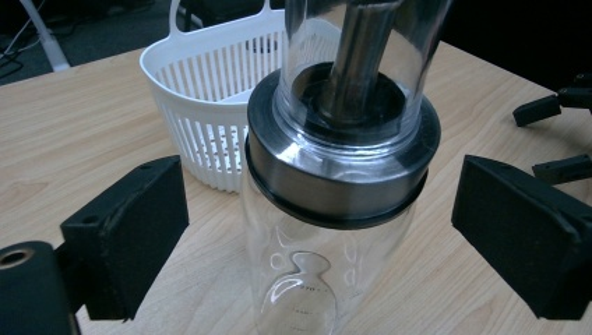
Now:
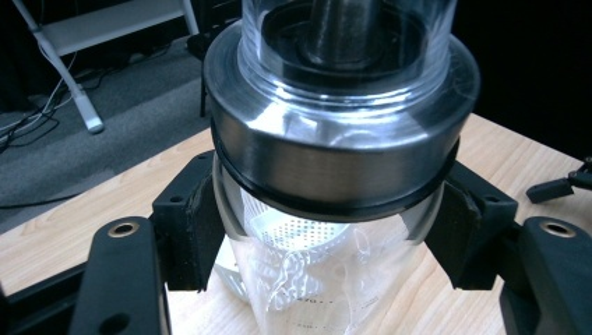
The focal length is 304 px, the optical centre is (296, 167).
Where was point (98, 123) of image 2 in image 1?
[66, 68]
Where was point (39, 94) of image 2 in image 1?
[3, 34]
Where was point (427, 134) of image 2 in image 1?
moved
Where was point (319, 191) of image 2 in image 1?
moved
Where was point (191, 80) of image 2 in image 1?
hidden
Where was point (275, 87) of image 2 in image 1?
moved
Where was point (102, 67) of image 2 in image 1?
[77, 15]
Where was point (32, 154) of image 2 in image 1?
out of view
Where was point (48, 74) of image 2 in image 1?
[12, 12]
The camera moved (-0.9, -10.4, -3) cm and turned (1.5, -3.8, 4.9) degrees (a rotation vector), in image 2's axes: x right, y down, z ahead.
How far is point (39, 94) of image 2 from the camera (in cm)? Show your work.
Match in image 1: (3, 34)
Lens distortion: small
Corrected for the turn = (3, 34) rotated by (-1.5, 3.8, -4.9) degrees = (33, 74)
Shift in y = 74 - 94 = -20 px
Pixels from centre = 74 - 167 = -93 px
Depth = (focal length · move down - pixels from centre · move ahead) / shift = (304 · (-10.4) - (-93) · (-3)) / (-20) = (-3161.6 - 279) / (-20) = -3440.6 / (-20) = 172.0 cm
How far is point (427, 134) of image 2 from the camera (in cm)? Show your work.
Match in image 1: it moved, so can't triangulate
Depth ≈ 5.1 cm
